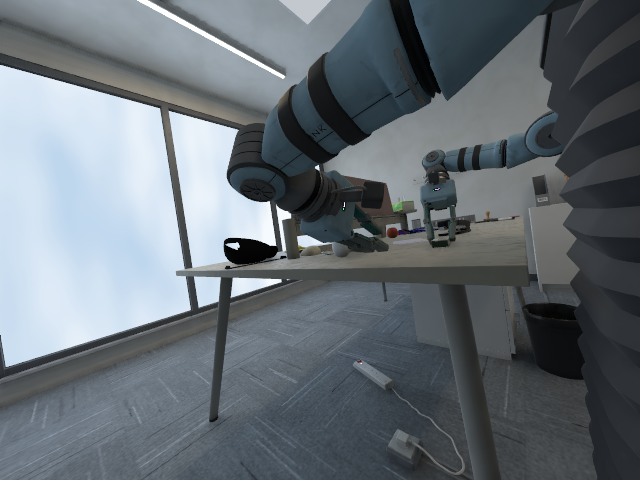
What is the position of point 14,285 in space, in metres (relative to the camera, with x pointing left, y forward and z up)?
(2.180, 1.620, -0.325)

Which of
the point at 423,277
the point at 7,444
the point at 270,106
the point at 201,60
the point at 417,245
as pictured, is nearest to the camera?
the point at 423,277

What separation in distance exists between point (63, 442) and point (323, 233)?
1.80 metres

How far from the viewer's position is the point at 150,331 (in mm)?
2084

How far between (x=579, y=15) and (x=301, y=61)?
2.87 metres

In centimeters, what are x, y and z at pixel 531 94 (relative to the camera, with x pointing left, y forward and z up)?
(-218.2, 234.2, 150.1)

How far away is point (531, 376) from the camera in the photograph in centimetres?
109.7

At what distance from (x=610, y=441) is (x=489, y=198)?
119.97 inches

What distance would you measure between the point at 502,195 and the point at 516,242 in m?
2.78

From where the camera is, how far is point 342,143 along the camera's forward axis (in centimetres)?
17.9

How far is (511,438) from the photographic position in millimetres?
815

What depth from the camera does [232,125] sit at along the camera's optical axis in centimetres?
294.7

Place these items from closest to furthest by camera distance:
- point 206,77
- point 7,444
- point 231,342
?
point 7,444
point 231,342
point 206,77

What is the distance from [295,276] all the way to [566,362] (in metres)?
1.39

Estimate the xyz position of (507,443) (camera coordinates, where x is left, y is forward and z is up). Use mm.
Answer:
(-660, 799, -716)

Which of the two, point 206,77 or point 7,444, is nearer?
point 7,444

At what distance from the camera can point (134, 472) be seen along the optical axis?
0.89 metres

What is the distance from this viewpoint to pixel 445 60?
11.3cm

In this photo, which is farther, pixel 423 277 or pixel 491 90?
pixel 491 90

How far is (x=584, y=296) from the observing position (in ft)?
0.86

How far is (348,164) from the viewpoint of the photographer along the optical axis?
12.737 feet

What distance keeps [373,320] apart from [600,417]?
1.87m

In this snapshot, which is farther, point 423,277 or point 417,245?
point 417,245
